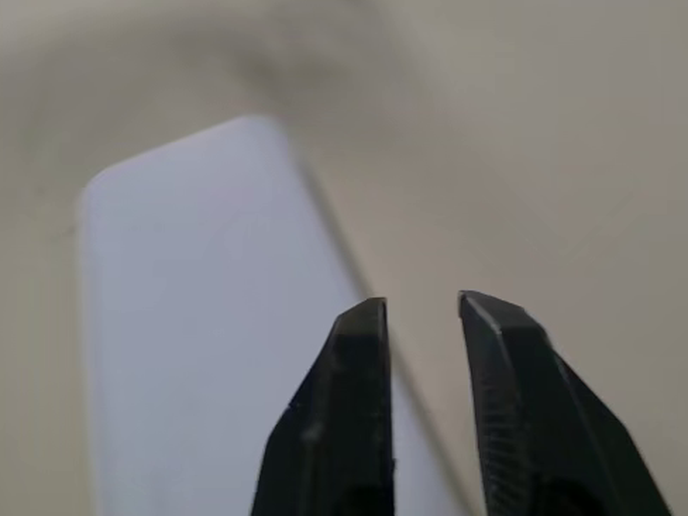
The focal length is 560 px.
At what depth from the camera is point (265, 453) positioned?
0.216 feet

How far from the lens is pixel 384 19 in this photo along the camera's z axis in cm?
27.8

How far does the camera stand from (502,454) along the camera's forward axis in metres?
0.07

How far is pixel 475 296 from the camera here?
93 mm

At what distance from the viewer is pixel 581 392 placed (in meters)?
0.07

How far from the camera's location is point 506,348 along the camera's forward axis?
0.237 ft

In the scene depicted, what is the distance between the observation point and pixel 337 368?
73mm

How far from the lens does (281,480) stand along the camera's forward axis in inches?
2.48

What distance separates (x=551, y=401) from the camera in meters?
0.07
